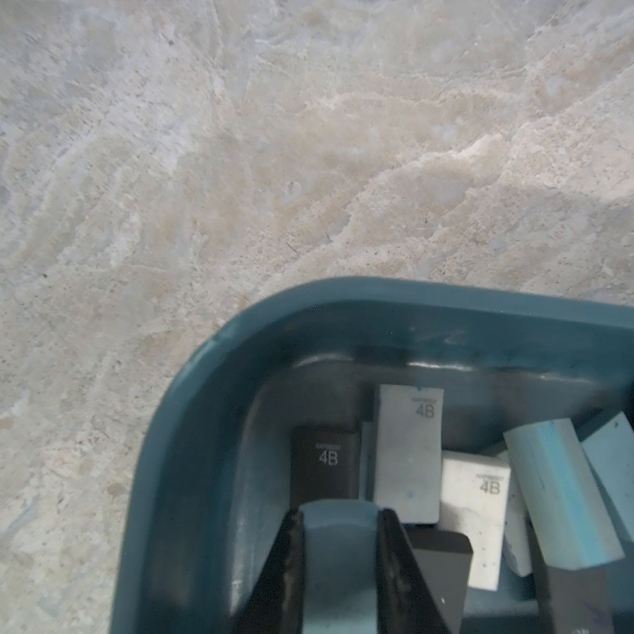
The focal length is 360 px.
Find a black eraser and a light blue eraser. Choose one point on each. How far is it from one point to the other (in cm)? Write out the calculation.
Black eraser: pixel (328, 464), depth ≈ 12.7 cm
Light blue eraser: pixel (338, 553), depth ≈ 8.4 cm
Offset across the image ≈ 0.5 cm
Depth offset = 12.7 − 8.4 = 4.3 cm
Distance = √(offset across the image² + depth offset²) = √(0.5² + 4.3²) = 4.3 cm
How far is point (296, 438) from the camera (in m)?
0.133
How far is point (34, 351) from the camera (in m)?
0.133
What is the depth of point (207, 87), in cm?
14.9
